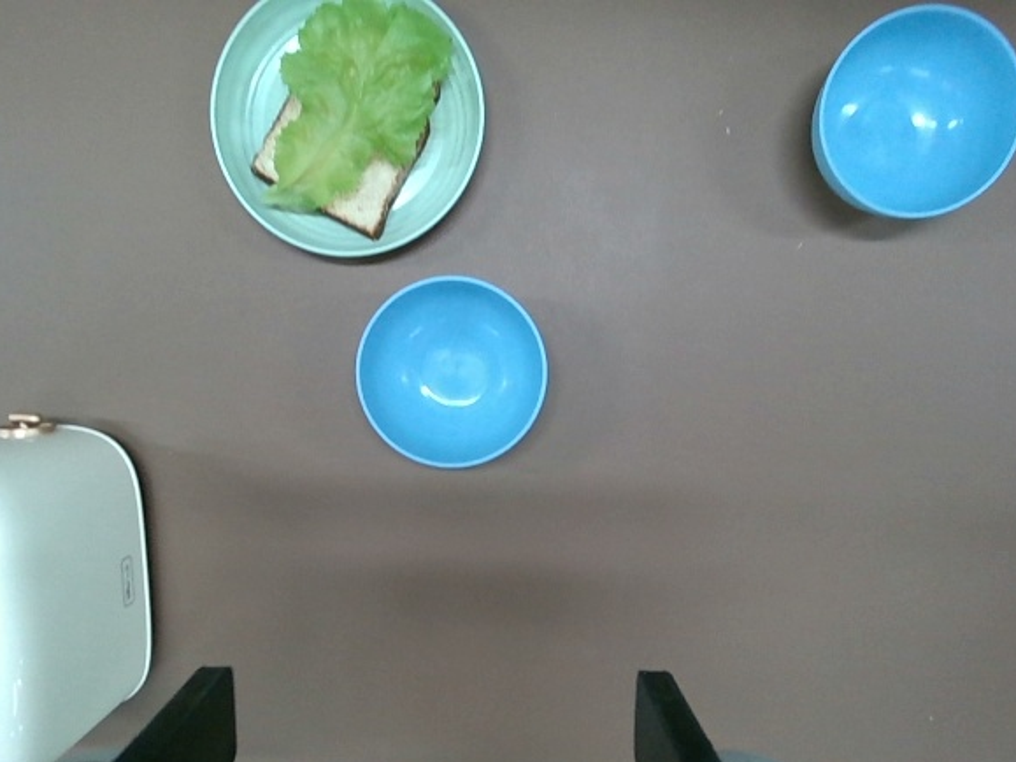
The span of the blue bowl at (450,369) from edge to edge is 13.5 cm.
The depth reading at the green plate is 50.1 cm.
